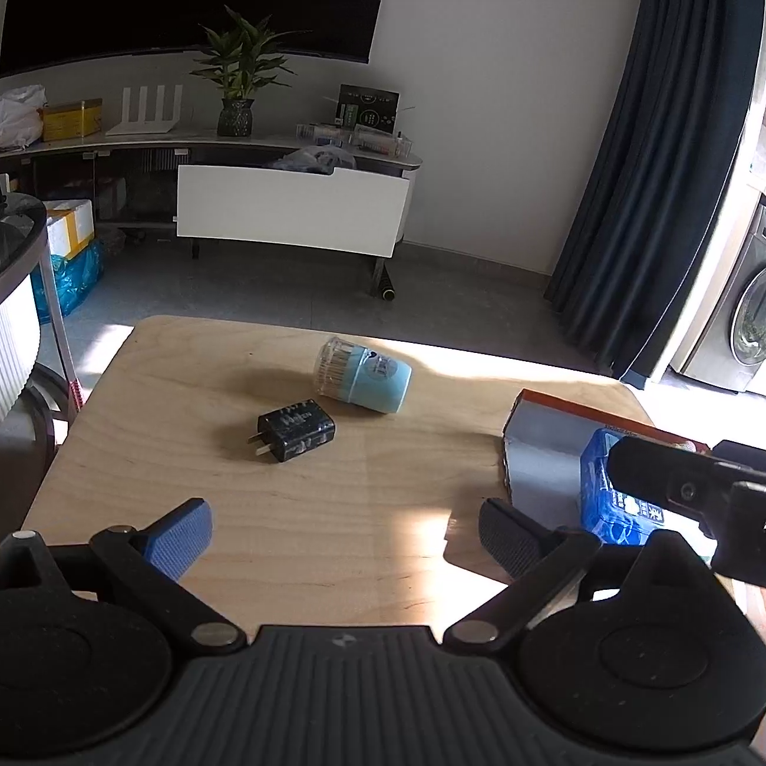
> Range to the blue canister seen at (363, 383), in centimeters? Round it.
About 32cm
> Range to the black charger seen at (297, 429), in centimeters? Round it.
About 29cm
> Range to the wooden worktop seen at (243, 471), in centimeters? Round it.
About 28cm
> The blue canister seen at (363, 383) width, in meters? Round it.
About 0.04m
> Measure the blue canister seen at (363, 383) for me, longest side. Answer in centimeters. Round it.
About 7cm
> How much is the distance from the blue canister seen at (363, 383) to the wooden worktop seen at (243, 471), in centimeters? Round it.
About 11cm
